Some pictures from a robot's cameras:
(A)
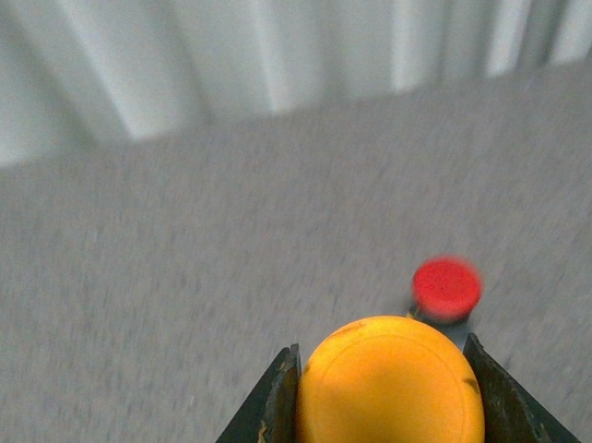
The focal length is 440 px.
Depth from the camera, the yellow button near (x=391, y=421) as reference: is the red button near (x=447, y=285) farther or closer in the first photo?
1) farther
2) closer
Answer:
1)
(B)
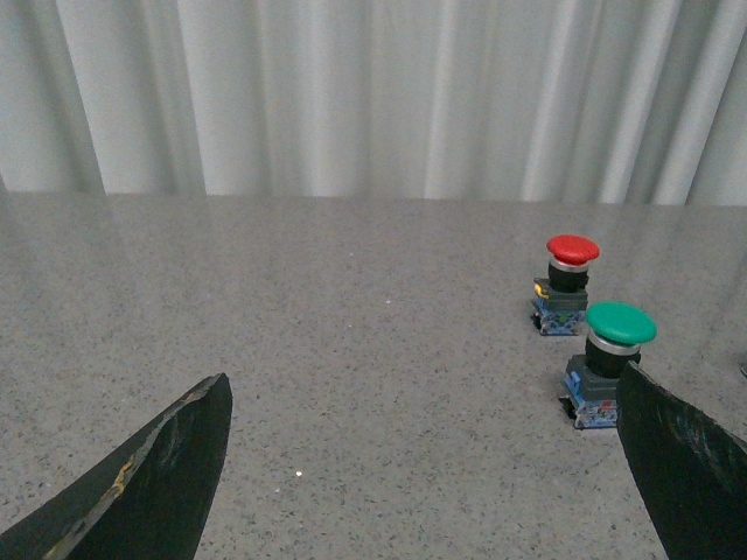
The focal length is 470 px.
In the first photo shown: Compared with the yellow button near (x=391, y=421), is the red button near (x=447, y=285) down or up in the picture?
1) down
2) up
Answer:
2)
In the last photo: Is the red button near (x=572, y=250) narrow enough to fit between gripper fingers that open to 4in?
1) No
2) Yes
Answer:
2)
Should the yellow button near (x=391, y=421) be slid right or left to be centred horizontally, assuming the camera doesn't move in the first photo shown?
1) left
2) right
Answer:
1)
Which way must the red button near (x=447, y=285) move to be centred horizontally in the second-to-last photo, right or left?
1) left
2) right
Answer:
1)
